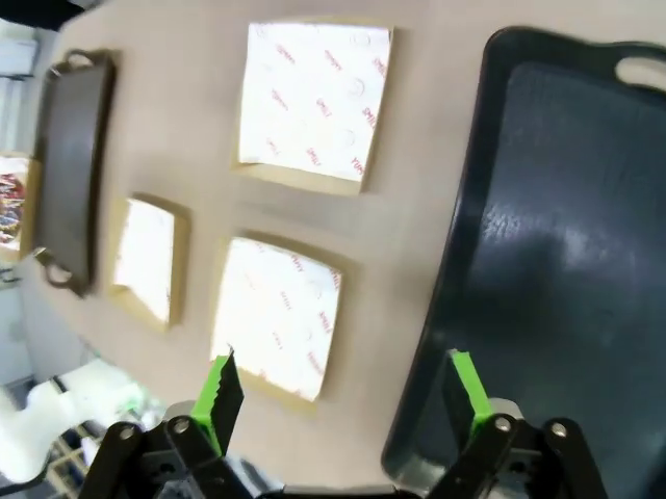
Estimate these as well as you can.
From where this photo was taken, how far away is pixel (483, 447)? about 8.0 centimeters
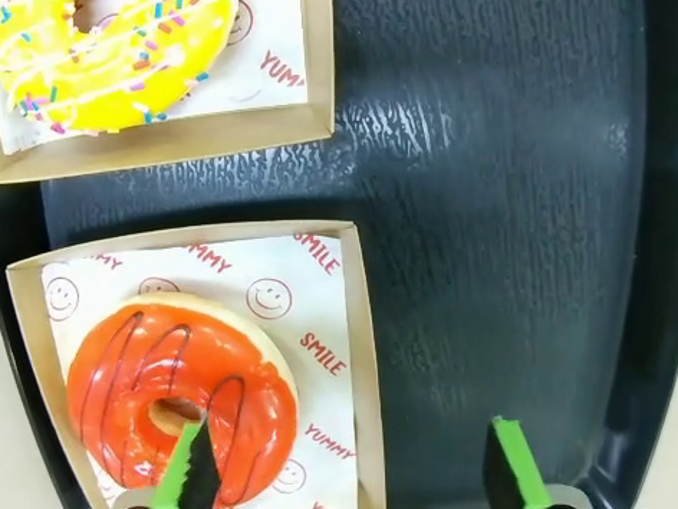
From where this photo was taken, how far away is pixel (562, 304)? about 20.7 centimeters
